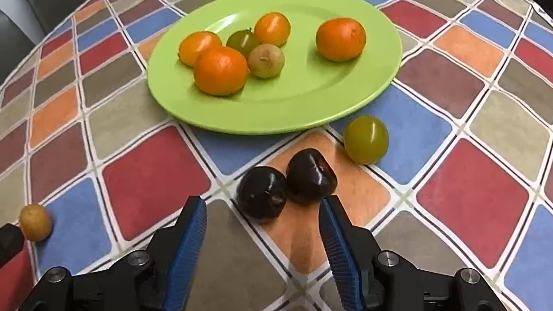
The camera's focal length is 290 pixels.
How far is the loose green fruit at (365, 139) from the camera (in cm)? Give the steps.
True span ≈ 2.9 cm
Endpoints: (365, 115), (365, 165)
Span in the image = 165 − 115 = 50 px
Depth = focal length × true span ÷ span in the image = 290 × 2.9 ÷ 50 = 16.8 cm
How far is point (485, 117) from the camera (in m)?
0.176
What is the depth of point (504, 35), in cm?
24.4
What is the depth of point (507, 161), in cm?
14.8
